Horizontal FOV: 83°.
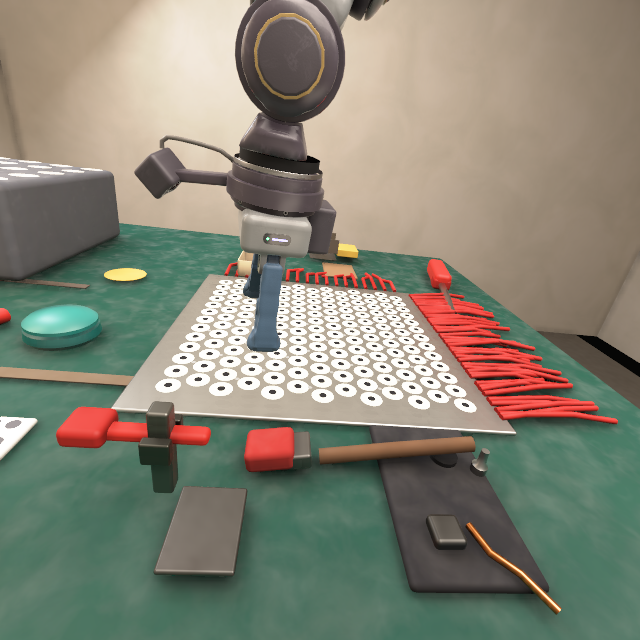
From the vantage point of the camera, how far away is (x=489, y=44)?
2.123 m

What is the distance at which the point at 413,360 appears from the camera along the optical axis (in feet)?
2.350

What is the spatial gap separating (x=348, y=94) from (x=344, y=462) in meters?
2.334

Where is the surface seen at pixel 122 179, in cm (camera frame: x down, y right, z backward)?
(-91.2, -128.2, -233.0)

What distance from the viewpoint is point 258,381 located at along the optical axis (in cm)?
59.0

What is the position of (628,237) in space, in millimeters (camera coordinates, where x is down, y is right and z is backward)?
(-614, 2296, -2672)

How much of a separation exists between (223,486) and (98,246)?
1.063 meters

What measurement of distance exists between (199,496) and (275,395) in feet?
0.668

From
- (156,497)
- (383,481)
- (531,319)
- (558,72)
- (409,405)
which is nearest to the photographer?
(156,497)

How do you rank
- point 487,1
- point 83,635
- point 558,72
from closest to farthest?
point 83,635, point 487,1, point 558,72

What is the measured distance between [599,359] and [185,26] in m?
3.449

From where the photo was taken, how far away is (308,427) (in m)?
0.519

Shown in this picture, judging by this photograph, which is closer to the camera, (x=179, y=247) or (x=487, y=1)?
(x=179, y=247)

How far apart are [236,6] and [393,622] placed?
2663 millimetres

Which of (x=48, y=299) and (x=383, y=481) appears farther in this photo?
(x=48, y=299)

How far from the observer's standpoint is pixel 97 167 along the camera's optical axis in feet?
7.524

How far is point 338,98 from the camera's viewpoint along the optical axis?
86.63 inches

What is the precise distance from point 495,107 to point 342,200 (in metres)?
1.104

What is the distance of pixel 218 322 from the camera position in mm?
763

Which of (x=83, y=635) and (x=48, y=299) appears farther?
(x=48, y=299)

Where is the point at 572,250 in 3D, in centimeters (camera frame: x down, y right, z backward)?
(-52.1, 189.4, -269.3)

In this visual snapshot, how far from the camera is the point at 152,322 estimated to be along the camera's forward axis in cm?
74.8

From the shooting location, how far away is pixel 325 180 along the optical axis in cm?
239.6
